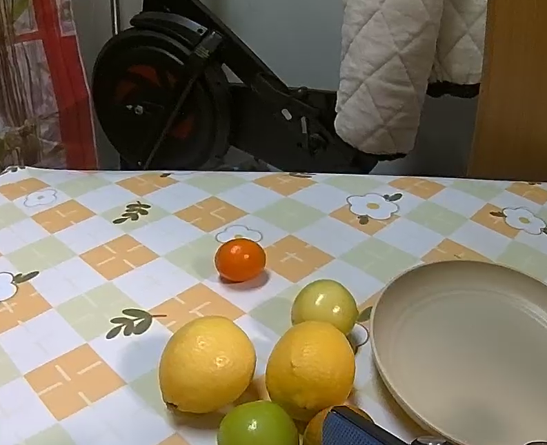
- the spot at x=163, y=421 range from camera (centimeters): 30.2
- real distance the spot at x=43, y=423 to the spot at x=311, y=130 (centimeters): 103.0
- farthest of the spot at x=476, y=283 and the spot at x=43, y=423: spot at x=476, y=283
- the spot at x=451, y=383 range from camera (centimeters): 33.2
